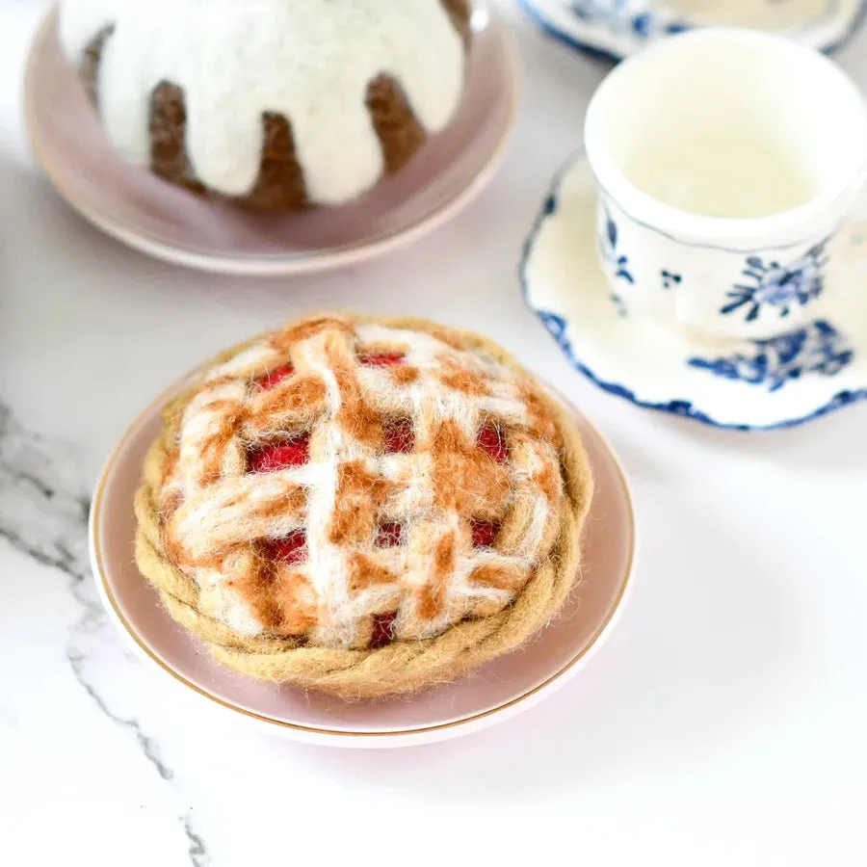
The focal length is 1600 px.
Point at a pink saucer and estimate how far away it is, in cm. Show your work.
Location: (367, 716)
Edge pixels: (105, 604), (606, 635)
Span in the image = √((606 − 105)² + (635 − 604)²) = 502 px
Physical span ≈ 13.1 cm
Depth = focal length × physical span ÷ span in the image = 1600 × 13.1 ÷ 502 = 41.8 cm
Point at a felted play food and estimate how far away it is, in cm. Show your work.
Location: (363, 507)
Edge pixels: (140, 518), (591, 491)
Span in the image = √((591 − 140)² + (518 − 491)²) = 452 px
Physical span ≈ 11.2 cm
Depth = focal length × physical span ÷ span in the image = 1600 × 11.2 ÷ 452 = 39.6 cm
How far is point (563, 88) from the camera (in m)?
0.58
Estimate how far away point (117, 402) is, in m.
0.49
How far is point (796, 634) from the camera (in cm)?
45.2
